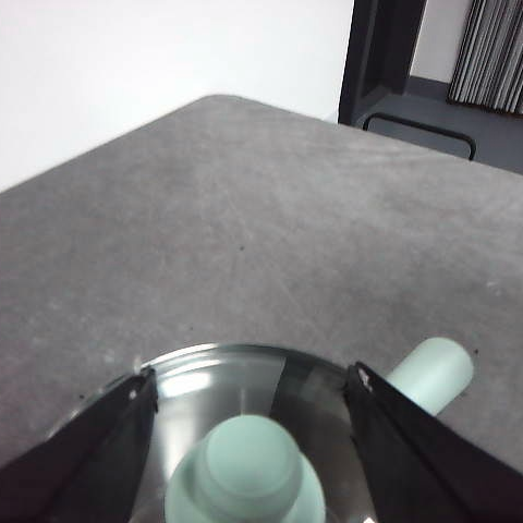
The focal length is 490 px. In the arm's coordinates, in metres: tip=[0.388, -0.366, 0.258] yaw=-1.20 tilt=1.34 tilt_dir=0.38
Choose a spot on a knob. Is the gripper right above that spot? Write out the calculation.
Knob: at (245, 474)
Going straight down, the gripper lands at: (258, 466)
Gap right in the image ≈ -0.004 m
Gap up in the image ≈ -0.002 m
Image right, in the arm's axes = (cos(yaw), sin(yaw)) = (cos(-1.20), sin(-1.20)) = (0.362, -0.932)
Image up, in the arm's axes = (-sin(yaw), cos(yaw)) = (0.932, 0.362)
Move = gap right * image right + gap up * image up = -0.004 * (0.362, -0.932) + (-0.002) * (0.932, 0.362) = (-0.003, 0.003) m
Target = tip + move = (0.388, -0.366) + (-0.003, 0.003) = (0.385, -0.363) m
Distance to move = sqrt((-0.003)^2 + 0.003^2) = 0.004 m
Lined up (within 0.02 m)? 0.004 < 0.02, so yes
